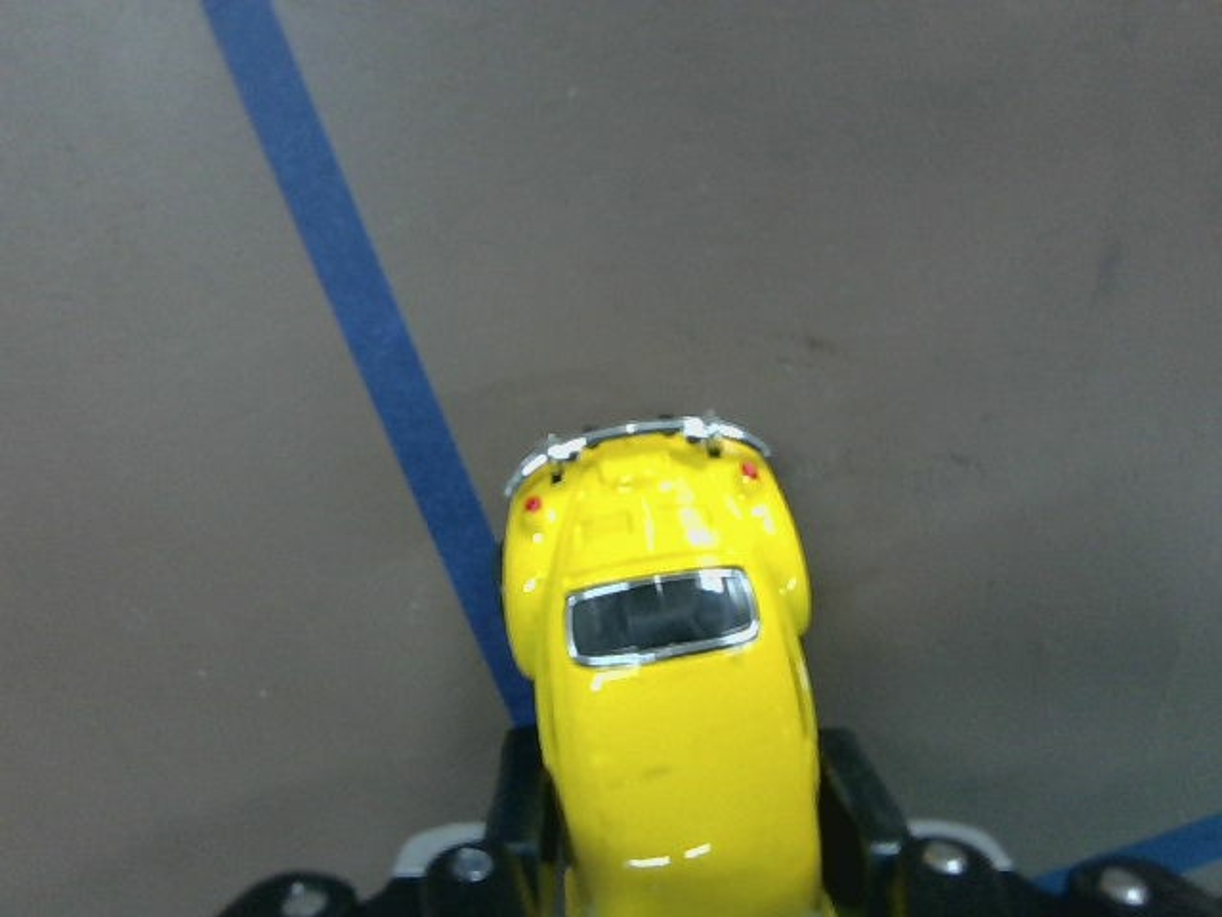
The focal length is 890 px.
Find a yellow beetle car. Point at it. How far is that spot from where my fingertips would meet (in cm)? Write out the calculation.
Where the fingertips would meet: pixel (680, 778), depth ≈ 16.0 cm
Yellow beetle car: pixel (655, 587), depth ≈ 13.0 cm
Forward = object depth - fingertip depth = 13.0 - 16.0 = -3.0 cm
Right of the fingertips ≈ -0.6 cm
Down from the fingertips ≈ -3.9 cm
Straight-line distance = √(forward² + right² + down²) = √((-3.0)² + (-0.6)² + (-3.9)²) = 5.0 cm
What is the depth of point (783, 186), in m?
0.142
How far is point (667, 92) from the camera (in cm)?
13.9
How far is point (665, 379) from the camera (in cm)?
14.8
